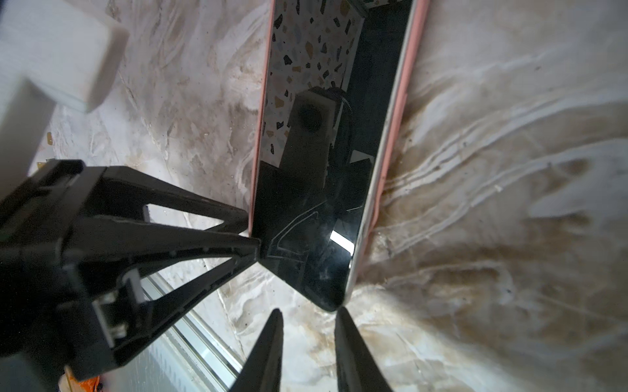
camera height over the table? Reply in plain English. The camera is at 106mm.
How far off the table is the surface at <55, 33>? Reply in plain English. It's 84mm up.
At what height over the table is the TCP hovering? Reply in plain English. The tips are 35mm up.
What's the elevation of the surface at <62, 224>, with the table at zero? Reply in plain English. Its height is 88mm.
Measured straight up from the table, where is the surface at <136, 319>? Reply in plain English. It's 71mm up.
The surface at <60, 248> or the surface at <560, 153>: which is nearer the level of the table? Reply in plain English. The surface at <560, 153> is lower.
